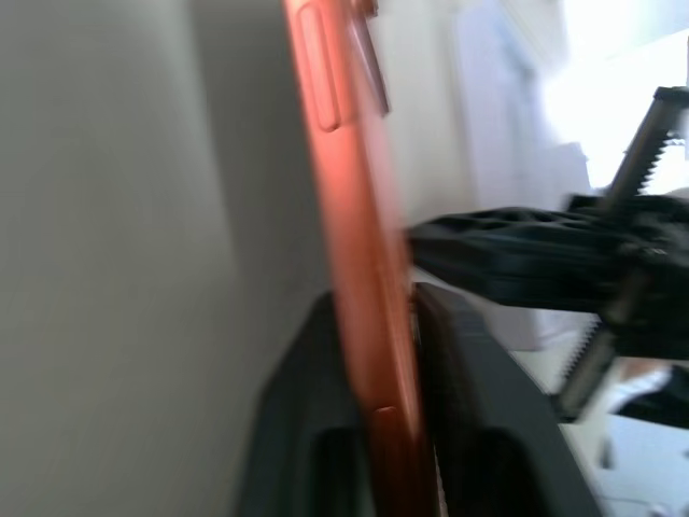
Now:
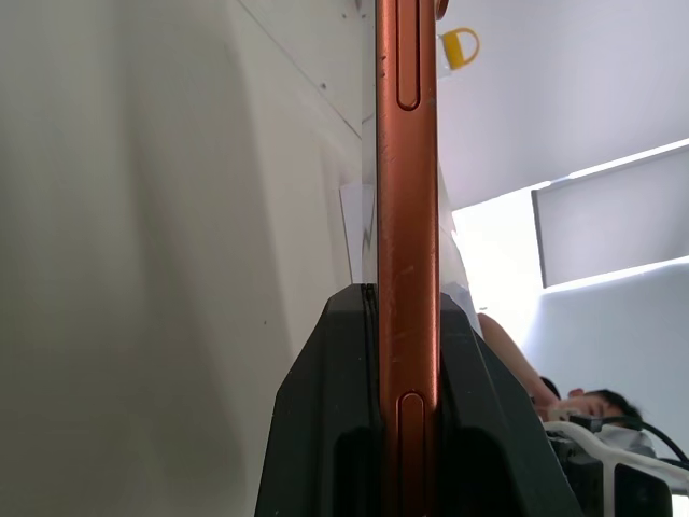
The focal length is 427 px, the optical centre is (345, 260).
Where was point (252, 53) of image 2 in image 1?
out of view
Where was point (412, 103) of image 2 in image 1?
moved
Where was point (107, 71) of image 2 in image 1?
out of view
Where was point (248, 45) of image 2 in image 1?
out of view
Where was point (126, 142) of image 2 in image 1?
out of view
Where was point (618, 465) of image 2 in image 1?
out of view
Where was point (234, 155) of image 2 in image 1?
out of view
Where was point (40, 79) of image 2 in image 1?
out of view
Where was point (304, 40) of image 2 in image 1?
out of view
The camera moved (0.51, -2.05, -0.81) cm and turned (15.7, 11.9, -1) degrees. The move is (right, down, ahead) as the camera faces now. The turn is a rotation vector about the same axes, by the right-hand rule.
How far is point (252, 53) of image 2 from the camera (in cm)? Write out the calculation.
In image 1: out of view, so can't triangulate
Estimated depth ≈ 20.6 cm
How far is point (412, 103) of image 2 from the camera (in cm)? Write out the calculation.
In image 1: it moved, so can't triangulate
Estimated depth ≈ 6.7 cm
